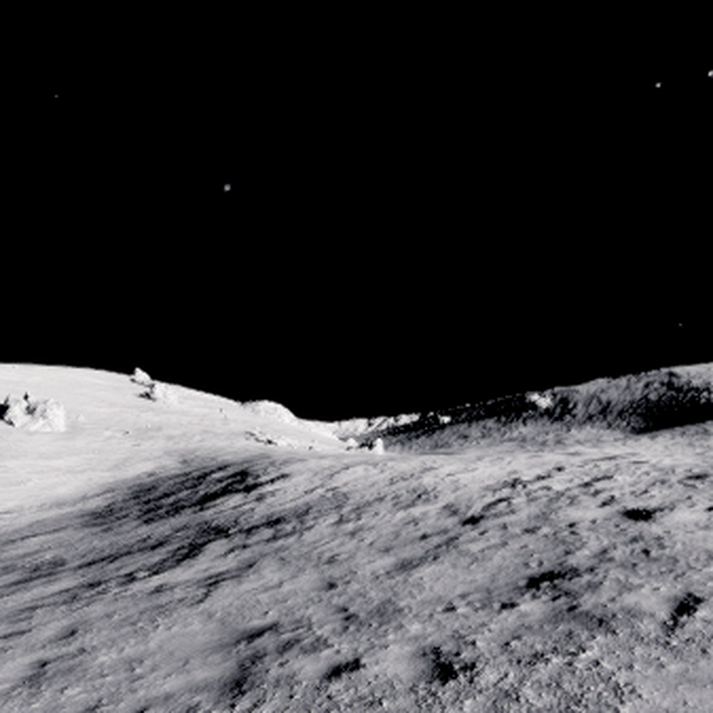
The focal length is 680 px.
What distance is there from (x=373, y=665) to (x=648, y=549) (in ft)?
18.9

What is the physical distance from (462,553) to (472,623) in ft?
12.5

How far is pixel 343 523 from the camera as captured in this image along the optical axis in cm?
1637

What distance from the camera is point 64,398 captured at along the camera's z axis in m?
70.1

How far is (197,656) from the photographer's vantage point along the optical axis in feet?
25.4

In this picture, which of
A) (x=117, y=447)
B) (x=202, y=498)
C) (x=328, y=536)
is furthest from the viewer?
(x=117, y=447)

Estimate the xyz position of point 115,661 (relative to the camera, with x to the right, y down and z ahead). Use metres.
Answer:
(-3.06, 3.91, 7.84)

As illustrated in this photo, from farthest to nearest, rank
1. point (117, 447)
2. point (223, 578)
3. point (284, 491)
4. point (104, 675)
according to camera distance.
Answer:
point (117, 447) > point (284, 491) > point (223, 578) > point (104, 675)

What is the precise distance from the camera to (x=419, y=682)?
6499mm

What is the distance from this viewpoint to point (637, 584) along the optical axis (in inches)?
361

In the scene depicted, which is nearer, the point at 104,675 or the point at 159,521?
the point at 104,675

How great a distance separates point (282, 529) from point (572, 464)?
11017 millimetres

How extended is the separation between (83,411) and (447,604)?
64.4m

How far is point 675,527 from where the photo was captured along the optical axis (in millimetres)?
12274

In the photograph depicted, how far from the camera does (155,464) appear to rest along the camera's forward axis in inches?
1753

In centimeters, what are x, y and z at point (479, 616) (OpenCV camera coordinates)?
(145, 328, 844)

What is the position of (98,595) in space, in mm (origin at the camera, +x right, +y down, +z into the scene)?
(-4845, 4547, 11670)

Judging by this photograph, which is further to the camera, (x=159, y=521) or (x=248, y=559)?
(x=159, y=521)

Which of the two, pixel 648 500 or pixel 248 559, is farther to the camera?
pixel 648 500

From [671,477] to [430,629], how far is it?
1267cm

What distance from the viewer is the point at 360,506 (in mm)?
18623

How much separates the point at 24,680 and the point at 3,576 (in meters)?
8.54

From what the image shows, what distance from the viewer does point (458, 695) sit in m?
6.16
